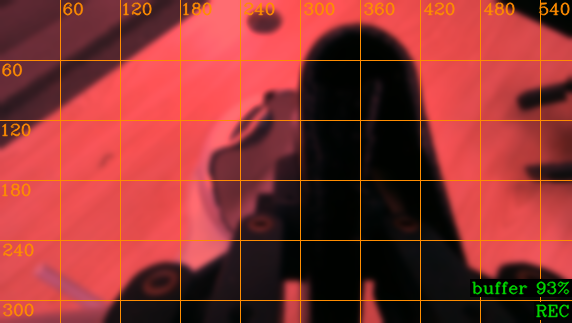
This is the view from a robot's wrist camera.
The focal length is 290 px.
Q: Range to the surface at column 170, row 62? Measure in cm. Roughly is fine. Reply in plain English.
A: Estimated at 38 cm.
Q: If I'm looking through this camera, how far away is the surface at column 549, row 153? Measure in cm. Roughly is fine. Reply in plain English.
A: Estimated at 33 cm.
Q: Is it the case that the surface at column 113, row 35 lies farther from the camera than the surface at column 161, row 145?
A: Yes
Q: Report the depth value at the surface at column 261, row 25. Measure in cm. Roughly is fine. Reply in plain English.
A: Roughly 40 cm.
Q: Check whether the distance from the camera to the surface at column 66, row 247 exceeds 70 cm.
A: No
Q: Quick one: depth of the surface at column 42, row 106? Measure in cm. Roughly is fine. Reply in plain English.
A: About 107 cm from the camera.
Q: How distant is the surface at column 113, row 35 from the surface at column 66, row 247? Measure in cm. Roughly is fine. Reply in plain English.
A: 122 cm
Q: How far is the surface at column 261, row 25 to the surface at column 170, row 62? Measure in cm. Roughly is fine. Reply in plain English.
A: roughly 13 cm
